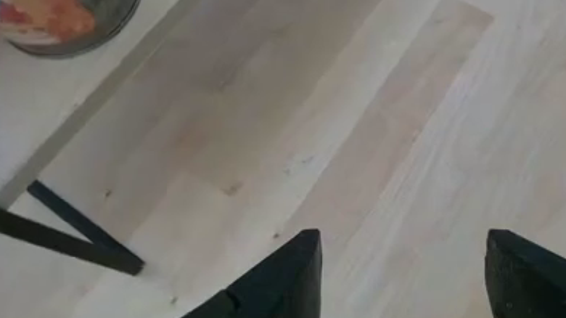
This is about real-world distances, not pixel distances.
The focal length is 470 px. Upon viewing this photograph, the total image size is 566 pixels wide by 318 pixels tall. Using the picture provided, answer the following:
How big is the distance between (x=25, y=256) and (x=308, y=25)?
0.29m

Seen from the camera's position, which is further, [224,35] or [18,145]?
[224,35]

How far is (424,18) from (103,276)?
1.078ft

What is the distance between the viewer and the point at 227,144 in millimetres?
387

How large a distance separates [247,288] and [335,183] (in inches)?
11.16

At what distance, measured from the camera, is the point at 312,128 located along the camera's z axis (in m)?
0.38

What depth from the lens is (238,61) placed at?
414 mm

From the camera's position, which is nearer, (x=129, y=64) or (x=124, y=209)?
(x=129, y=64)

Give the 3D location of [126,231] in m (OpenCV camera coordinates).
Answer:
(-0.115, 0.055, 0.376)

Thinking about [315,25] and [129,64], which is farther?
[315,25]

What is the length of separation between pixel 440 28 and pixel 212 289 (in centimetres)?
27.9

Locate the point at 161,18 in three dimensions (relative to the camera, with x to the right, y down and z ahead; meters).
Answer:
(-0.061, -0.072, 0.253)

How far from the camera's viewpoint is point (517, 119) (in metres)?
0.35

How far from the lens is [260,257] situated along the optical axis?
34.8cm

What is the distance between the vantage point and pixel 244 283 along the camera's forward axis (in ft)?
0.26

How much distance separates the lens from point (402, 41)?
1.283 feet

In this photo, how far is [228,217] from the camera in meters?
0.36
